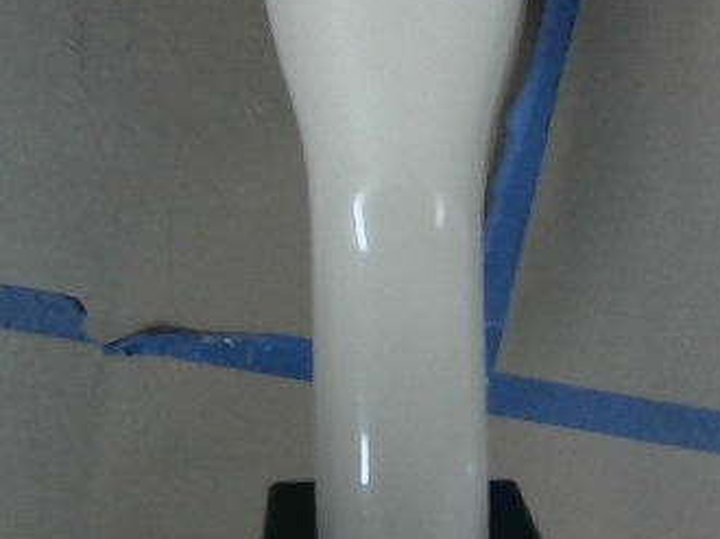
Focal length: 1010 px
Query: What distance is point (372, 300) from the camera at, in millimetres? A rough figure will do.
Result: 129
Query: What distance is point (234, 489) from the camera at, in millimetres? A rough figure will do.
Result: 231
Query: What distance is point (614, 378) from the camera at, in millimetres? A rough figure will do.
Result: 224
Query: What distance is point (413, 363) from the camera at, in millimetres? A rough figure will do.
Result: 130
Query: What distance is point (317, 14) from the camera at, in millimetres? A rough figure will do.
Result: 124
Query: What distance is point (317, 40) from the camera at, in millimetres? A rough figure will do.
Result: 125
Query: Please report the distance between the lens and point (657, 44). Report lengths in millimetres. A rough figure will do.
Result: 201
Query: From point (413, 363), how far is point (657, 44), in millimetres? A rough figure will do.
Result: 105
